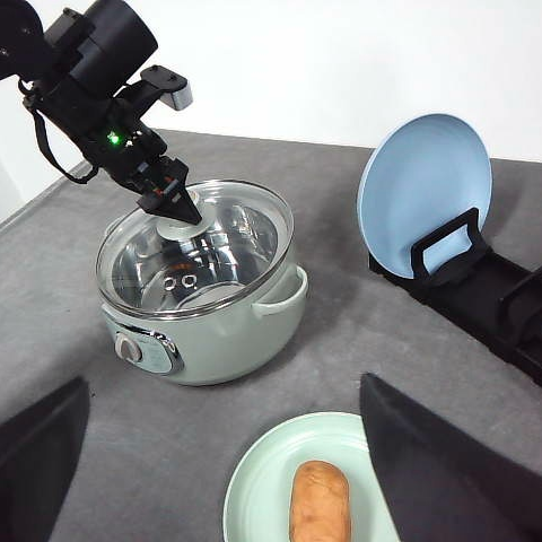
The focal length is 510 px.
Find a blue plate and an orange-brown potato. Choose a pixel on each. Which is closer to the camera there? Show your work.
Blue plate: pixel (424, 186), depth ≈ 64.4 cm
Orange-brown potato: pixel (320, 503), depth ≈ 43.9 cm
Compare the depths: 43.9 < 64.4
Closer to the camera: orange-brown potato
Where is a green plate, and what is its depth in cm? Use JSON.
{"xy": [260, 486], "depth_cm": 50.4}
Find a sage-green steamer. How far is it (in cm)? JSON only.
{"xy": [237, 328], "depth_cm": 53.9}
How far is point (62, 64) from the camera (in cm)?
41.7
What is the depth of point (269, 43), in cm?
91.1
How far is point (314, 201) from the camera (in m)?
0.846
